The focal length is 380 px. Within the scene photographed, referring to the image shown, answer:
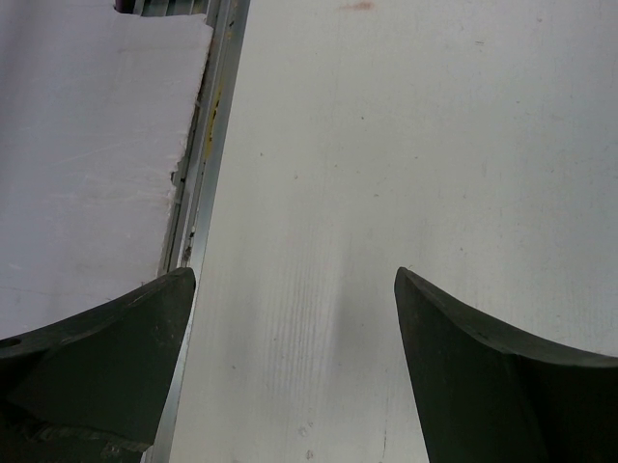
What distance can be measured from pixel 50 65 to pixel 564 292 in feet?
1.709

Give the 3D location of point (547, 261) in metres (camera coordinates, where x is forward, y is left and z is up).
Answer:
(0.248, -0.157, -0.016)

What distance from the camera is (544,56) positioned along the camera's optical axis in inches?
10.88

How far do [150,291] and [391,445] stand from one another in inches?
8.15

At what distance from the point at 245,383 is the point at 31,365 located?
9.19 inches

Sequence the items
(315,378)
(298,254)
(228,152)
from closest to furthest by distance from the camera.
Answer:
(315,378) → (298,254) → (228,152)

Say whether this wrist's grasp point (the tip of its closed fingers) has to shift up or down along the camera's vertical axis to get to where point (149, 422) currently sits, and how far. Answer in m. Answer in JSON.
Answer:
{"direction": "down", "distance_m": 0.039}

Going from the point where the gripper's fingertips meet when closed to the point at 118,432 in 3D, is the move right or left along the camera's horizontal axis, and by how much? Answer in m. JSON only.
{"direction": "left", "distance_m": 0.041}

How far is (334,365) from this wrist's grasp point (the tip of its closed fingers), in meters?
0.141

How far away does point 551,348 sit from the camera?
76 mm

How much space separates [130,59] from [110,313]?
1.190ft

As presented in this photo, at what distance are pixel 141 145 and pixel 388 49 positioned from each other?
0.767 feet

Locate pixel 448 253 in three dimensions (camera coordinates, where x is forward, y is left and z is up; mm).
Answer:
(264, -97, -11)

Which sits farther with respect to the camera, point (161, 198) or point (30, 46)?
point (30, 46)

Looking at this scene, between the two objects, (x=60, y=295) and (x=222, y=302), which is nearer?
(x=222, y=302)

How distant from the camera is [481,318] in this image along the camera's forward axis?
0.096 metres

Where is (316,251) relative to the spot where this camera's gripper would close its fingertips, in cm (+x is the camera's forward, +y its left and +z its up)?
(13.8, -1.2, 0.6)

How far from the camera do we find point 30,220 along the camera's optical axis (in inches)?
14.27

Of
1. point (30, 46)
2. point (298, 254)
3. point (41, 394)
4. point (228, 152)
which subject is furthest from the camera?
point (30, 46)

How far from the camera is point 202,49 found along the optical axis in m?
0.354

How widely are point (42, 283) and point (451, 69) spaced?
39.7 cm

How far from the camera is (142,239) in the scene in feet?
1.065

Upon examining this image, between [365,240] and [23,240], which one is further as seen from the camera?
[23,240]

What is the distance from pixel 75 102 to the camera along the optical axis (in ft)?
1.247

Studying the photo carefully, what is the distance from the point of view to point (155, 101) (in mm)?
354

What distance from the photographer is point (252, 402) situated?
0.276 metres

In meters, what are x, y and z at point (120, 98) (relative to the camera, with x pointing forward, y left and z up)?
(0.366, 0.185, 0.135)
